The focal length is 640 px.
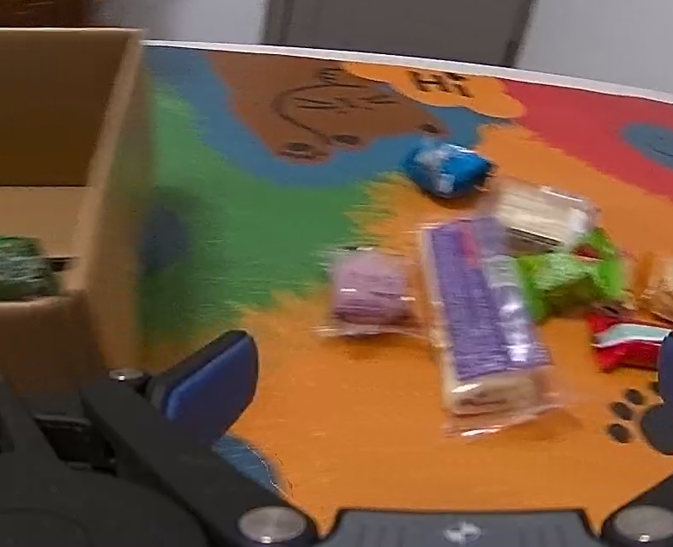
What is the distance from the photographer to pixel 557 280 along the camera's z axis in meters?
0.313

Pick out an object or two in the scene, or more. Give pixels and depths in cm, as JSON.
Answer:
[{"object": "tabletop", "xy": [381, 438], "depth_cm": 26.1}, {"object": "long purple packet", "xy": [484, 318], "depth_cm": 28.9}, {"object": "blue packet", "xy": [445, 163], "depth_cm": 38.3}, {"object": "green packet", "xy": [570, 279], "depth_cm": 31.0}, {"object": "small pink packet", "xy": [372, 292], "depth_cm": 29.4}, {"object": "open cardboard box", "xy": [106, 163], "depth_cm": 20.7}]

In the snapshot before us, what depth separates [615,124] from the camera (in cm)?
53.9

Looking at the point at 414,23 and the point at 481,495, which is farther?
the point at 414,23

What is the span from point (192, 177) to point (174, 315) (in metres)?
0.116

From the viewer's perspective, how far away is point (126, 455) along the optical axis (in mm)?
84

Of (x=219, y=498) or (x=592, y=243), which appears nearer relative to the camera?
(x=219, y=498)

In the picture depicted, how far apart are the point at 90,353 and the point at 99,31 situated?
0.195 meters

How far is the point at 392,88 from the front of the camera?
1.707 feet

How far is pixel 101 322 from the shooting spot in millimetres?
177

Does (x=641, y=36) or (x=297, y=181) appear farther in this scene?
(x=641, y=36)

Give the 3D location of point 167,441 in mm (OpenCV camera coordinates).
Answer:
(-23, 23, 83)

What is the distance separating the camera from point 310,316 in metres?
0.310

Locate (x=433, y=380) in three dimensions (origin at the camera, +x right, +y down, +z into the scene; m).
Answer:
(0.043, 0.049, 0.288)

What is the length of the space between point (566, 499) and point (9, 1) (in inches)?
17.36

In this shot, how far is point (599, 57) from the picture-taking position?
1544 millimetres

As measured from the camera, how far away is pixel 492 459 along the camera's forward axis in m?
0.257

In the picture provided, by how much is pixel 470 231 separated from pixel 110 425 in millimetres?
263
